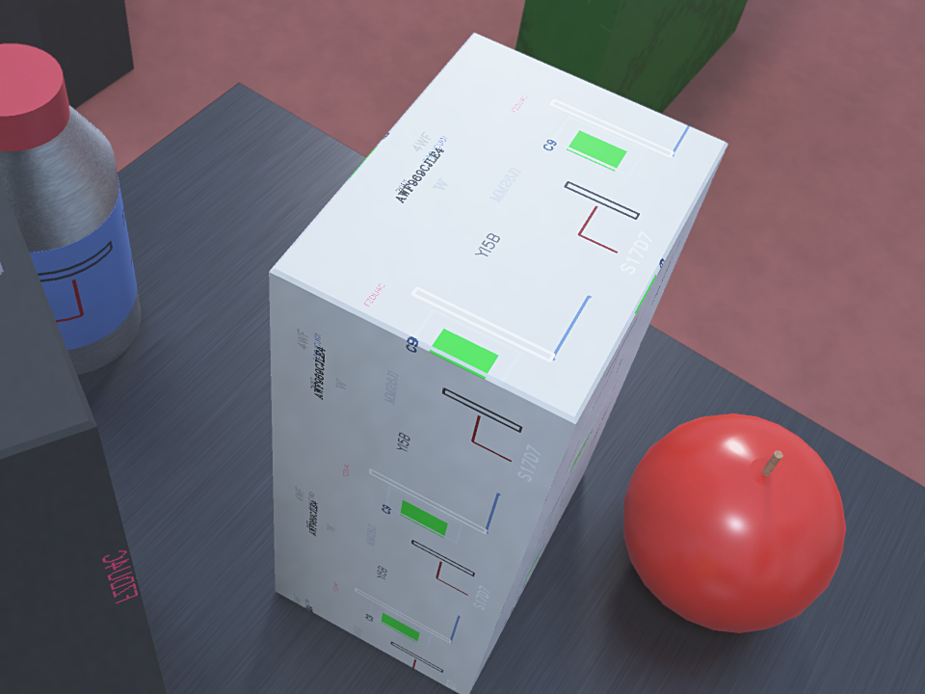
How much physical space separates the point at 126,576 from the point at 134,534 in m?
0.170

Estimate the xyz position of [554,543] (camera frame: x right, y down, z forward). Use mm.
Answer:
(30, 65, 365)

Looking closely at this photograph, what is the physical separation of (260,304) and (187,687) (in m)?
0.144

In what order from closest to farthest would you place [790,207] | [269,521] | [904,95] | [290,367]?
[290,367] < [269,521] < [790,207] < [904,95]

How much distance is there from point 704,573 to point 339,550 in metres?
0.104

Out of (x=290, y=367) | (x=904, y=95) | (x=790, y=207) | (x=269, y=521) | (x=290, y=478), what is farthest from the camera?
(x=904, y=95)

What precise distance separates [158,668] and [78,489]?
78 mm

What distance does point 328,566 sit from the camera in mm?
308

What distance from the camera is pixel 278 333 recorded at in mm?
233

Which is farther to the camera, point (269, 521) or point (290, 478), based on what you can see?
point (269, 521)

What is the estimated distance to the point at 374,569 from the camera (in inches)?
11.62

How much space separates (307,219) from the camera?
1.426 feet

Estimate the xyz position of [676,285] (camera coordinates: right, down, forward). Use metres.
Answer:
(0.300, -0.086, 1.544)

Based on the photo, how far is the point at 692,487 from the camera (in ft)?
1.045

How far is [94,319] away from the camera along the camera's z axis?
0.362 m

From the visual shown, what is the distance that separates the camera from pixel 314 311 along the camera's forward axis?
0.723 ft

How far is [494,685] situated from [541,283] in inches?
6.27

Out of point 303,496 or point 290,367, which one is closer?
point 290,367

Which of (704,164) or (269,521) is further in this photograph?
(269,521)

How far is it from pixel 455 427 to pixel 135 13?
1.684m

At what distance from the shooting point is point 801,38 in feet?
6.304

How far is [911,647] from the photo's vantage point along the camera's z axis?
0.359 m

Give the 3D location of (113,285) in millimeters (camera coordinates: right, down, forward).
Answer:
(-114, -20, 359)
